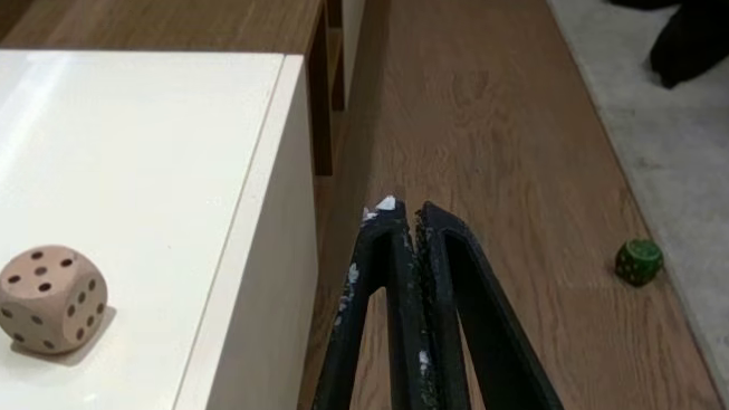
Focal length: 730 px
Tell me how far into the scene the spot at pixel (568, 182) sits, measured from the camera. I need it in meters. Round it.
1.2 m.
Which one's nearer, the spot at pixel (563, 56) or the spot at pixel (150, 0)?
The spot at pixel (150, 0).
From where this photo was taken, how far away is the spot at pixel (286, 184)? I need it in meters. Round it.
0.6 m.
